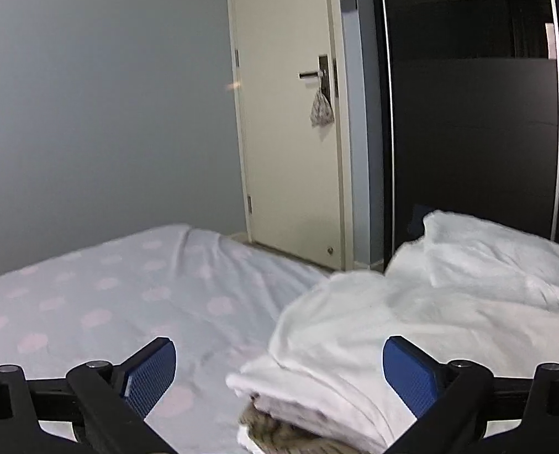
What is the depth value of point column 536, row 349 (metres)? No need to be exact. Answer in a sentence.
Looking through the camera, point column 536, row 349 is about 0.31 m away.
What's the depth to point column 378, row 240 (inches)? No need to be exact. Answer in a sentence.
In camera coordinates, point column 378, row 240 has a depth of 73 in.
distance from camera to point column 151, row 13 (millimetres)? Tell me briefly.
Point column 151, row 13 sits 1768 mm from the camera.
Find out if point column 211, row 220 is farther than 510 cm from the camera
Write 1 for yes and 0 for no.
0
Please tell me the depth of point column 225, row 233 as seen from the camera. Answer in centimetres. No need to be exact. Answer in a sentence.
The z-distance from the camera to point column 225, row 233 is 228 cm.
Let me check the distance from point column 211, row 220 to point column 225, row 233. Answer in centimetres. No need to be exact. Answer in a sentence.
Point column 211, row 220 and point column 225, row 233 are 14 cm apart.
